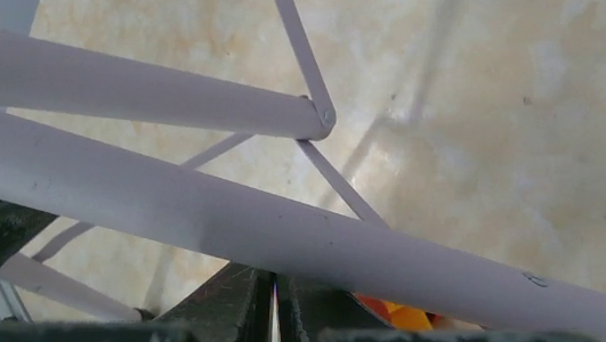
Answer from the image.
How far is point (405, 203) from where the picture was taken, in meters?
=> The depth is 0.249 meters.
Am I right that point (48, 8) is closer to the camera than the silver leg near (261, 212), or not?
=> no
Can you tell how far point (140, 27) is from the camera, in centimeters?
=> Maybe 38.1 centimeters.
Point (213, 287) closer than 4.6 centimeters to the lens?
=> no
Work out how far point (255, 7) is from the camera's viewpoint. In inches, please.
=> The camera is 12.2 inches from point (255, 7).
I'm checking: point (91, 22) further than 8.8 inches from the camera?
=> yes
